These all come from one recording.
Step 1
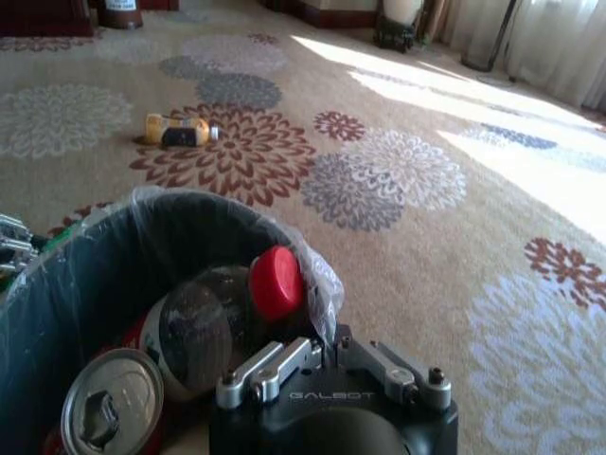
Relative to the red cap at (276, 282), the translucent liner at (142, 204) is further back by five centimetres.
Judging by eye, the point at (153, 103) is one hundred fourteen centimetres from the camera.
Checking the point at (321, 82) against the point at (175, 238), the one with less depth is the point at (175, 238).
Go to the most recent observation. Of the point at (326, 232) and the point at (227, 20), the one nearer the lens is the point at (326, 232).
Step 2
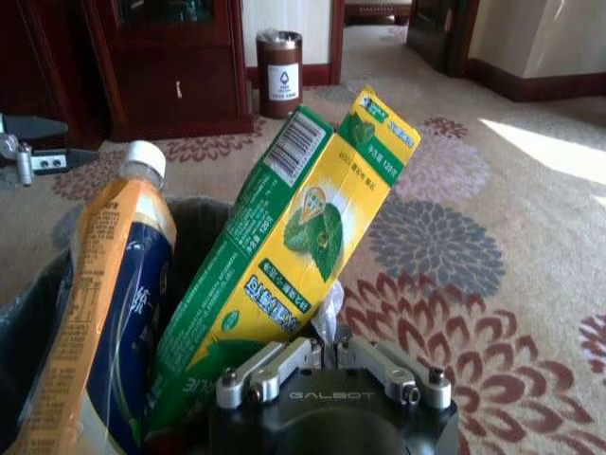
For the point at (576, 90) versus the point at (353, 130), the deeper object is the point at (576, 90).
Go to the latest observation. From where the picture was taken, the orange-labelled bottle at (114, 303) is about seventeen centimetres away.
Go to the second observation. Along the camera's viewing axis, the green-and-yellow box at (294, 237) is seventeen centimetres out.
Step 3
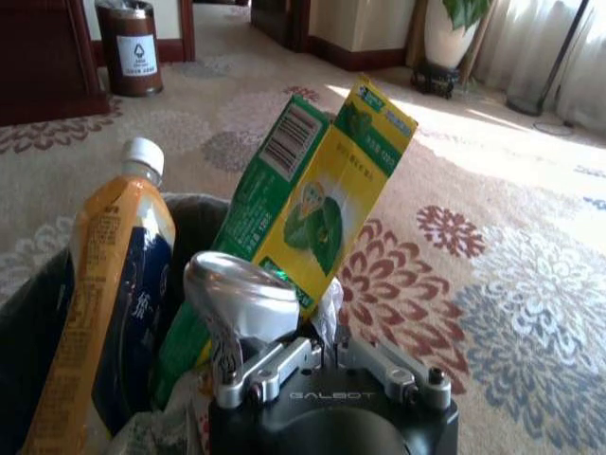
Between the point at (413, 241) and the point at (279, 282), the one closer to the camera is the point at (279, 282).
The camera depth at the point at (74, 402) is fourteen centimetres.
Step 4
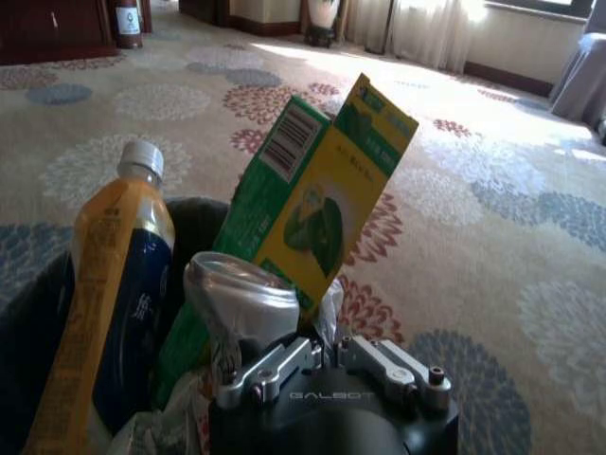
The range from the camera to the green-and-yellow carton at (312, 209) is sixteen centimetres.
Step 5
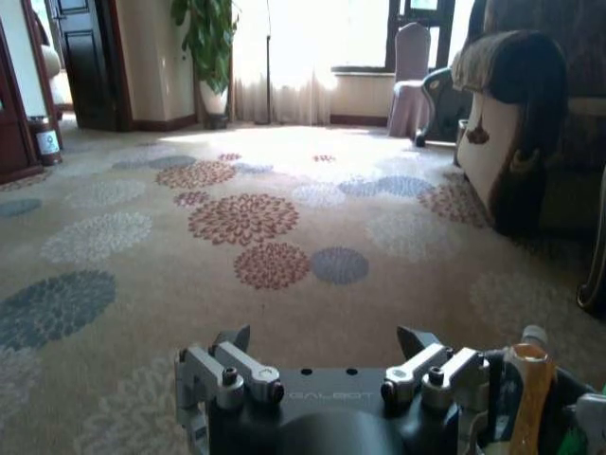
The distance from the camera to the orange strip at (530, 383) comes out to thirty-eight centimetres.
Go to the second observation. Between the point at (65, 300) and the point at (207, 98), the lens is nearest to the point at (65, 300).
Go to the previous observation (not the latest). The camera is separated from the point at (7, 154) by one hundred centimetres.
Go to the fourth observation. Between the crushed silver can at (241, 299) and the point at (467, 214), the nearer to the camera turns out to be the crushed silver can at (241, 299).
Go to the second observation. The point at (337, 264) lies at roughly seventeen centimetres from the camera.
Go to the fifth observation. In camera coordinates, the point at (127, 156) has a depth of two hundred fifty-eight centimetres.
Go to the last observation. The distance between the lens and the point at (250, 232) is one hundred forty-five centimetres.
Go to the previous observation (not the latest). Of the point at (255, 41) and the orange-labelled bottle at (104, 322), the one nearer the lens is the orange-labelled bottle at (104, 322).
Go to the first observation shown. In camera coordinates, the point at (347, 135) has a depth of one hundred seventeen centimetres.
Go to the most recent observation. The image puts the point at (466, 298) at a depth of one hundred seven centimetres.
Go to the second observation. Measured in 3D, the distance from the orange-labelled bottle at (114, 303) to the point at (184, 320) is four centimetres.
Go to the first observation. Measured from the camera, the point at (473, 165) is one hundred thirteen centimetres away.
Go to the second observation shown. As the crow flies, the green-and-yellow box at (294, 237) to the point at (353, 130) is six centimetres.
